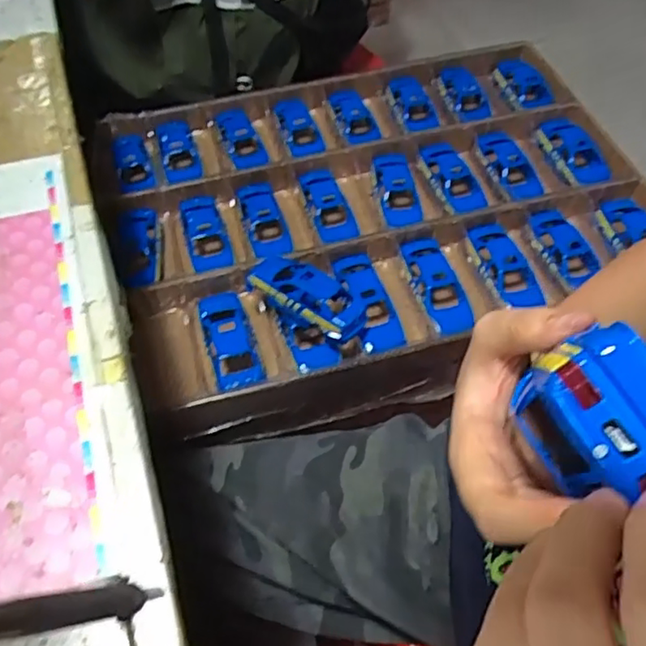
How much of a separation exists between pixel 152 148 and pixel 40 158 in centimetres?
34.4

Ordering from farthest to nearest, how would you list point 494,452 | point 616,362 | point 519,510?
point 494,452 > point 519,510 > point 616,362

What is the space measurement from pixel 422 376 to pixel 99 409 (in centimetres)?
38.1

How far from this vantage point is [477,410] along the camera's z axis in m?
0.232

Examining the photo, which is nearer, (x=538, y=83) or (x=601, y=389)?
(x=601, y=389)

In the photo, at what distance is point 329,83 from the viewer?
33.16 inches

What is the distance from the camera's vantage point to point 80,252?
16.45 inches

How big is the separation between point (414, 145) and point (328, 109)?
13.4 cm

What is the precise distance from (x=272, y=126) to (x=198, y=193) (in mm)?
152

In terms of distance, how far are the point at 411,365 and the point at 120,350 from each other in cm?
32.8

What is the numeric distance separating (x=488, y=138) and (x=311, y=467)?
500 millimetres

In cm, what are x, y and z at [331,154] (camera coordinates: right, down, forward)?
(1.1, -21.2, 75.7)

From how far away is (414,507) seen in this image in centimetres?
49.9

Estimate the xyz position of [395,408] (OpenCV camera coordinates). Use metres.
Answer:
(0.082, 0.097, 0.680)

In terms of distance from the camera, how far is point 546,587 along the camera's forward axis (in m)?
0.116

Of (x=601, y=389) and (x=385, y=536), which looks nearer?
(x=601, y=389)

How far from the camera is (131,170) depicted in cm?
77.7

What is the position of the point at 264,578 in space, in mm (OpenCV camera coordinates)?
(-54, 234, 553)

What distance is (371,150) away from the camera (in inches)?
30.44

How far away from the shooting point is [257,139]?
31.56 inches

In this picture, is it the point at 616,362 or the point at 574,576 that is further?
the point at 616,362

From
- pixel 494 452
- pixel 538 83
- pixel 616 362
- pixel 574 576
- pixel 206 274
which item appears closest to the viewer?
pixel 574 576

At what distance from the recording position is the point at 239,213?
0.730 metres
